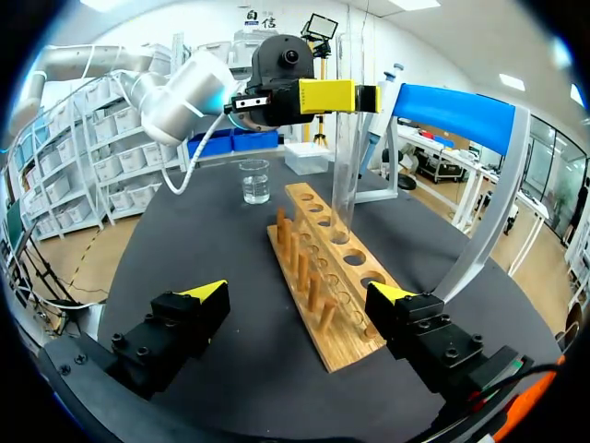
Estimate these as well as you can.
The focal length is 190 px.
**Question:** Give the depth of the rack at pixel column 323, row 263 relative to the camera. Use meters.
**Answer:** 0.258 metres

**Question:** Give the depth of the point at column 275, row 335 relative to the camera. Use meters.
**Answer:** 0.182 metres

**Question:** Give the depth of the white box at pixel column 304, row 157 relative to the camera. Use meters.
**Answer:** 0.530 metres

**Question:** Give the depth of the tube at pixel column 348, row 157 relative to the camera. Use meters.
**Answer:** 0.141 metres

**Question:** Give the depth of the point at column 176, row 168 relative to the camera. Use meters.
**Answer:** 1.738 metres

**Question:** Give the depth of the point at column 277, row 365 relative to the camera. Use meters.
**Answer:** 0.152 metres

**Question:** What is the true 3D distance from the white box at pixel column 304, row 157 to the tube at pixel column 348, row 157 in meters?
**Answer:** 0.407 metres

